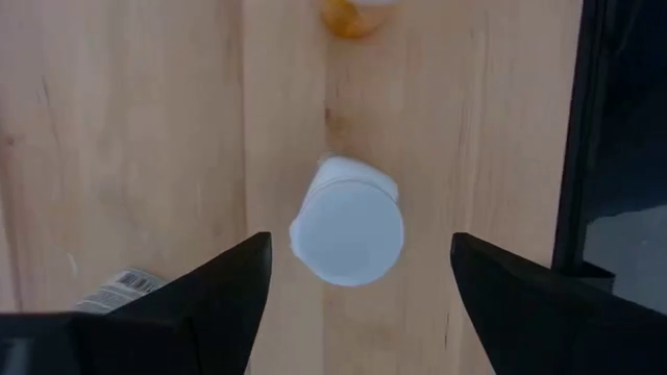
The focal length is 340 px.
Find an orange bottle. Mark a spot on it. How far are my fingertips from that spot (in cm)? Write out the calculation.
Where the fingertips would meet: pixel (366, 249), depth ≈ 11.0 cm
Orange bottle: pixel (352, 17), depth ≈ 18.4 cm
Forward = object depth - fingertip depth = 18.4 - 11.0 = 7.4 cm
Right of the fingertips ≈ -0.1 cm
Down from the fingertips ≈ -11.4 cm
Straight-line distance = √(forward² + right² + down²) = √(7.4² + (-0.1)² + (-11.4)²) = 13.6 cm
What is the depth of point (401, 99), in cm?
20.6
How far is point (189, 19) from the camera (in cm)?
18.8
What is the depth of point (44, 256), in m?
0.200
